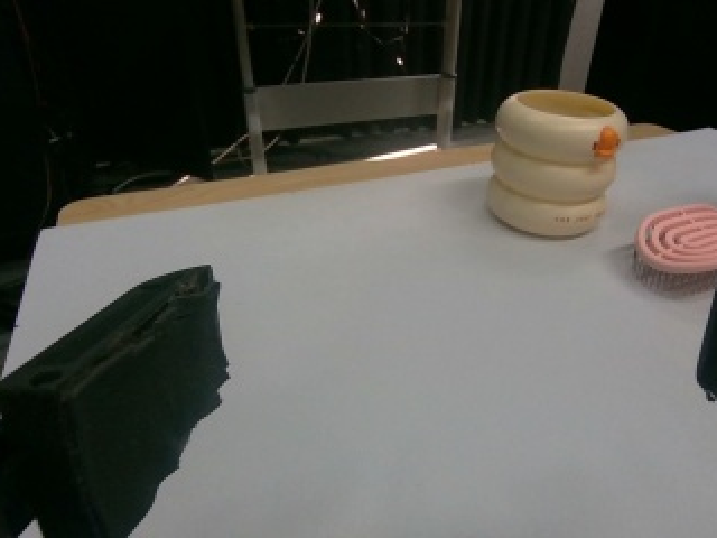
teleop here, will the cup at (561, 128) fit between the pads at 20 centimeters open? Yes.
